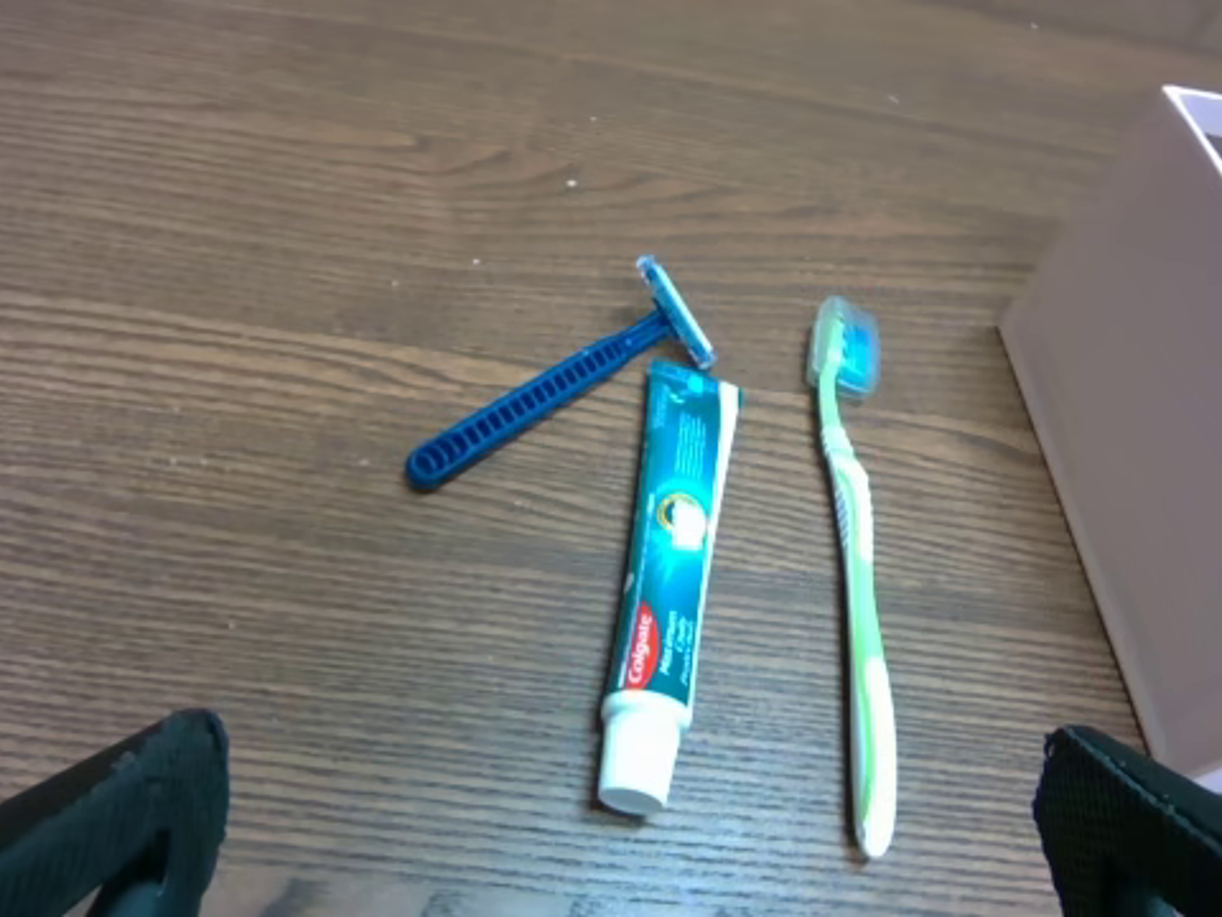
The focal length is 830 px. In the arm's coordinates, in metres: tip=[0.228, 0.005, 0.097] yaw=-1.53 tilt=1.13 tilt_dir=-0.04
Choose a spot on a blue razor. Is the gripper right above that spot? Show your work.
Blue razor: pixel (561, 385)
Spot straight below the gripper: below the image
Gap right in the image ≈ -0.008 m
Gap up in the image ≈ 0.153 m
Image right, in the arm's axes = (cos(yaw), sin(yaw)) = (cos(-1.53), sin(-1.53)) = (0.041, -0.999)
Image up, in the arm's axes = (-sin(yaw), cos(yaw)) = (0.999, 0.041)
Move = gap right × image right + gap up × image up = -0.008 × (0.041, -0.999) + 0.153 × (0.999, 0.041) = (0.153, 0.014) m
Target = tip + move = (0.228, 0.005) + (0.153, 0.014) = (0.381, 0.019) m
Length of the move = √(0.153² + 0.014²) = 0.154 m
Lined up (within 0.02 m)? 0.154 ≥ 0.02, so no
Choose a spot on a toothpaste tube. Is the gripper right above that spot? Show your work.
Toothpaste tube: pixel (670, 574)
Spot straight below the gripper: below the image
Gap right in the image ≈ 0.025 m
Gap up in the image ≈ 0.081 m
Image right, in the arm's axes = (cos(yaw), sin(yaw)) = (cos(-1.53), sin(-1.53)) = (0.041, -0.999)
Image up, in the arm's axes = (-sin(yaw), cos(yaw)) = (0.999, 0.041)
Move = gap right × image right + gap up × image up = 0.025 × (0.041, -0.999) + 0.081 × (0.999, 0.041) = (0.082, -0.022) m
Target = tip + move = (0.228, 0.005) + (0.082, -0.022) = (0.310, -0.017) m
Length of the move = √(0.082² + (-0.022)²) = 0.085 m
Lined up (within 0.02 m)? 0.085 ≥ 0.02, so no
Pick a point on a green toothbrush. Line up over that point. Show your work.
Green toothbrush: pixel (856, 574)
Spot straight below the gripper: below the image
Gap right in the image ≈ 0.085 m
Gap up in the image ≈ 0.095 m
Image right, in the arm's axes = (cos(yaw), sin(yaw)) = (cos(-1.53), sin(-1.53)) = (0.041, -0.999)
Image up, in the arm's axes = (-sin(yaw), cos(yaw)) = (0.999, 0.041)
Move = gap right × image right + gap up × image up = 0.085 × (0.041, -0.999) + 0.095 × (0.999, 0.041) = (0.098, -0.081) m
Target = tip + move = (0.228, 0.005) + (0.098, -0.081) = (0.326, -0.076) m
Length of the move = √(0.098² + (-0.081)²) = 0.127 m
Already lined up (within 0.02 m)? 0.127 ≥ 0.02, so no
